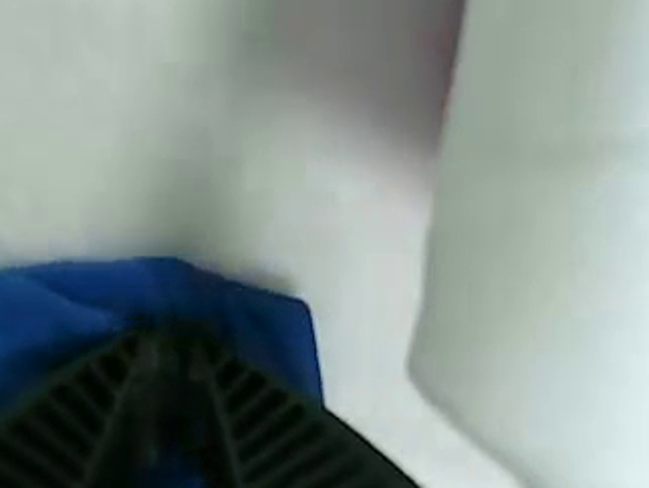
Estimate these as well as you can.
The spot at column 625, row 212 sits 7.4 centimetres from the camera.
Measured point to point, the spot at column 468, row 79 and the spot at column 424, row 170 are 3.8 centimetres apart.
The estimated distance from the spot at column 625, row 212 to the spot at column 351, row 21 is 5.3 centimetres.
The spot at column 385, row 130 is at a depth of 12.1 centimetres.
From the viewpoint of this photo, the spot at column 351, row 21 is 11.6 centimetres away.
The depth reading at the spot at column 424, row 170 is 12.3 centimetres.
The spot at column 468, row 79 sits 8.5 centimetres from the camera.
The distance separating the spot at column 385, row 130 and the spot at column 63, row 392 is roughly 5.3 centimetres.
